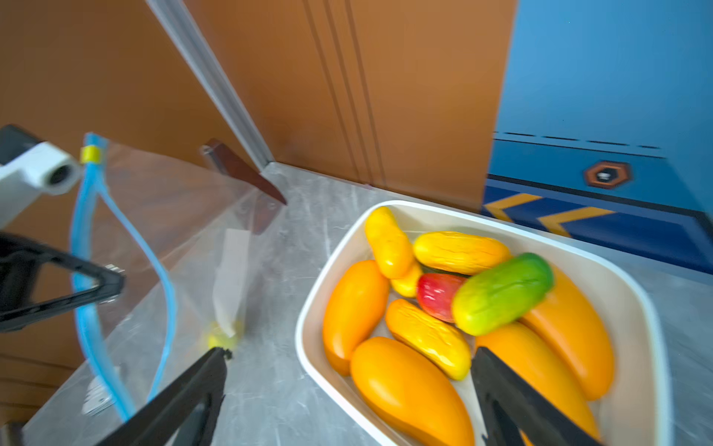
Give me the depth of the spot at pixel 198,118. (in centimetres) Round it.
62 centimetres
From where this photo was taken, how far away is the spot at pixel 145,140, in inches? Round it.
21 inches
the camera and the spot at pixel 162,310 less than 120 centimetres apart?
yes
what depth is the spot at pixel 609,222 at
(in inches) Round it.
14 inches
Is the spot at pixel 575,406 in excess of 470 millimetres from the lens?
no
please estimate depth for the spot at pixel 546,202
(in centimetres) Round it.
39 centimetres
